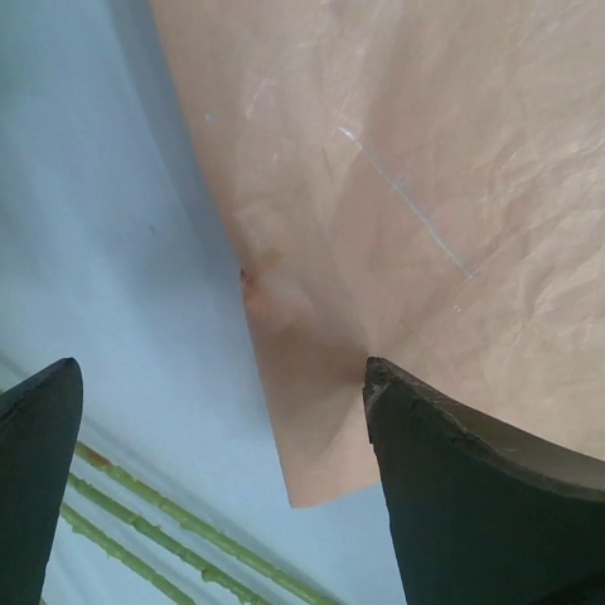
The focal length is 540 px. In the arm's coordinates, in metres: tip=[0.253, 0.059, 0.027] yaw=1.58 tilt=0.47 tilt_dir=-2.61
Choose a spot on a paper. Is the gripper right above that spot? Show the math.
Paper: pixel (478, 160)
Where the gripper would land: (235, 338)
Error right in the picture ≈ 0.059 m
Error up in the picture ≈ 0.056 m
Picture right, in the arm's axes = (cos(yaw), sin(yaw)) = (cos(1.58), sin(1.58)) = (-0.009, 1.000)
Picture up, in the arm's axes = (-sin(yaw), cos(yaw)) = (-1.000, -0.009)
Move = error right × picture right + error up × picture up = 0.059 × (-0.009, 1.000) + 0.056 × (-1.000, -0.009) = (-0.057, 0.058) m
Goal = tip + move = (0.253, 0.059) + (-0.057, 0.058) = (0.196, 0.117) m
Distance to move = √((-0.057)² + 0.058²) = 0.081 m
Lined up (within 0.02 m)? 0.081 ≥ 0.02, so no
